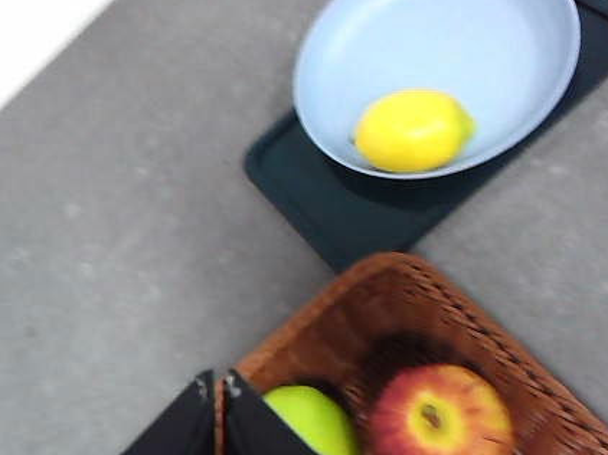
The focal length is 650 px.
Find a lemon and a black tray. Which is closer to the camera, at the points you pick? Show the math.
Lemon: pixel (411, 130), depth ≈ 44.6 cm
Black tray: pixel (353, 215), depth ≈ 50.1 cm
Depths: 44.6 < 50.1
Closer: lemon
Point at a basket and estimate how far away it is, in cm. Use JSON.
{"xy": [391, 316], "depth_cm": 43.2}
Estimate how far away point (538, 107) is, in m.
0.453
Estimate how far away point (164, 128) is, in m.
0.626
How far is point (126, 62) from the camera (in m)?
0.688
